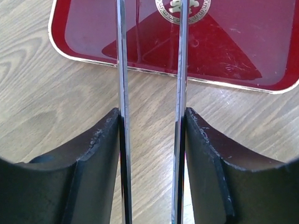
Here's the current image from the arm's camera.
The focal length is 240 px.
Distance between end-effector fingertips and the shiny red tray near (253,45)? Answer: The shiny red tray near (253,45) is 0.14 meters away.
